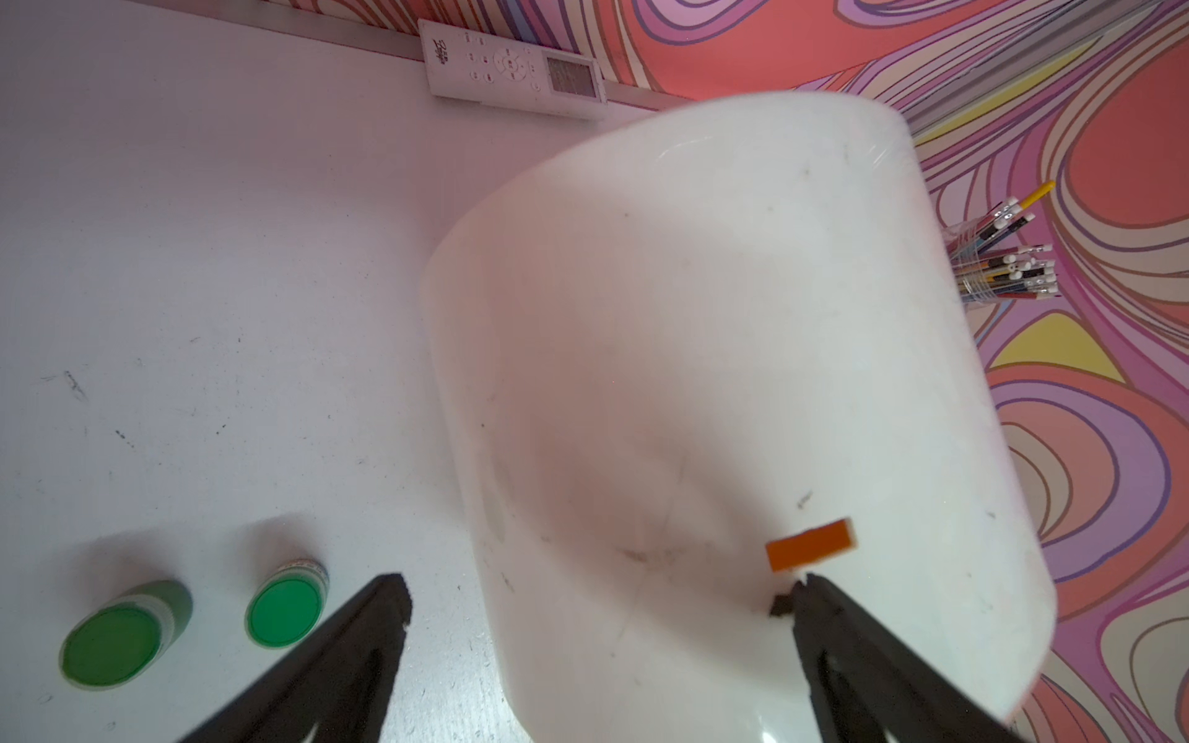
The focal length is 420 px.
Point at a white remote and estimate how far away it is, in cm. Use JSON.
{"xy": [485, 68], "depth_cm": 32.4}
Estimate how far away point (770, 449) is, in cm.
10.5
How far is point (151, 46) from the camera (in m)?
0.24
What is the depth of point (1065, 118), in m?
0.48
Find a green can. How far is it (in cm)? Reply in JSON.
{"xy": [126, 636], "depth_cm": 18.7}
